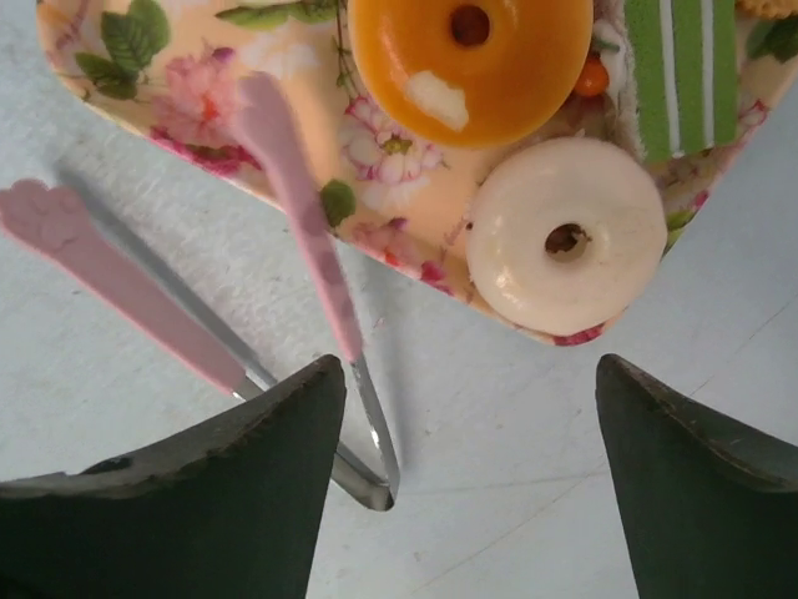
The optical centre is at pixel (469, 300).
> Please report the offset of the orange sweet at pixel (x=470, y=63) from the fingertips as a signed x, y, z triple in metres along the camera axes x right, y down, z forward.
(0.001, -0.086, 0.005)
